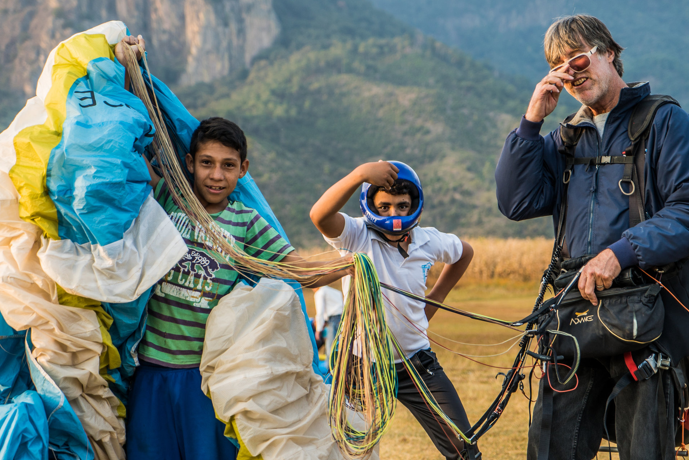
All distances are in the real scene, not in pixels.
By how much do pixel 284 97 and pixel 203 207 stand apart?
58.8m

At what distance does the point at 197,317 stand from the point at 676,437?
1.71 meters

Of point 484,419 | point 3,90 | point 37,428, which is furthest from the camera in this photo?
point 3,90

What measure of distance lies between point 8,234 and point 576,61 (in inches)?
77.3

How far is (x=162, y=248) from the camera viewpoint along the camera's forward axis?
7.74ft

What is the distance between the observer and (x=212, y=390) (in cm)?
241

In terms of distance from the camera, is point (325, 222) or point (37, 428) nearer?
point (37, 428)

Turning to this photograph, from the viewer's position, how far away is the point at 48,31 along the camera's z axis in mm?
59576

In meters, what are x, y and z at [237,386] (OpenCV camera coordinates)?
(-0.36, 0.52, 2.39)

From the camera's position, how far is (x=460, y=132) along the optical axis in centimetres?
5482

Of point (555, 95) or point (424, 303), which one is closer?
point (555, 95)

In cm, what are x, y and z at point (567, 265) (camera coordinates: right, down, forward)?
(77, 12, 244)

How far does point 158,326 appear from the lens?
2.52 metres

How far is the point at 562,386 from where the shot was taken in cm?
239

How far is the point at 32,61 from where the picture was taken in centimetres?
5763

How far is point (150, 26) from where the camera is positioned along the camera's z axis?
66.9 meters

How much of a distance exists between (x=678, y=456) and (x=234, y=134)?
12.2 feet

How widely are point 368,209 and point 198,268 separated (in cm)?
87

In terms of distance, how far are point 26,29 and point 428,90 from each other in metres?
34.7

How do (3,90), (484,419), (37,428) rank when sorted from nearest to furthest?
(37,428), (484,419), (3,90)

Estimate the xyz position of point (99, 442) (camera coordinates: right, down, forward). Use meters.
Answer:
(-0.82, 0.71, 2.39)

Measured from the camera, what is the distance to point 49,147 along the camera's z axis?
2305 mm
